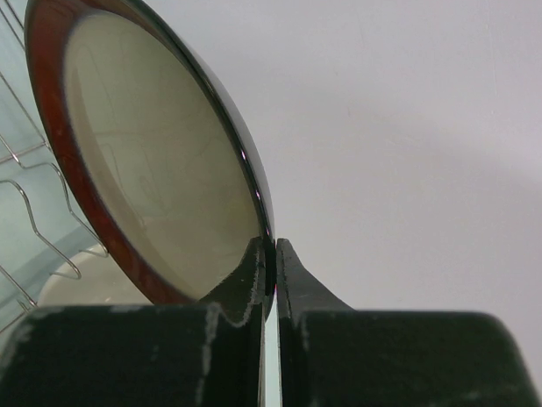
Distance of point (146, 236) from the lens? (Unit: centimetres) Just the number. 20.9
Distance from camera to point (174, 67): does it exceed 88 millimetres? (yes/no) yes
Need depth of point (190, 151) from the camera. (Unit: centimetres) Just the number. 15.6
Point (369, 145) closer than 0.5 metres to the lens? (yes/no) yes
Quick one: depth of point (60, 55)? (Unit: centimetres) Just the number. 16.3
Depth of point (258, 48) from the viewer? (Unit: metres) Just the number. 0.391
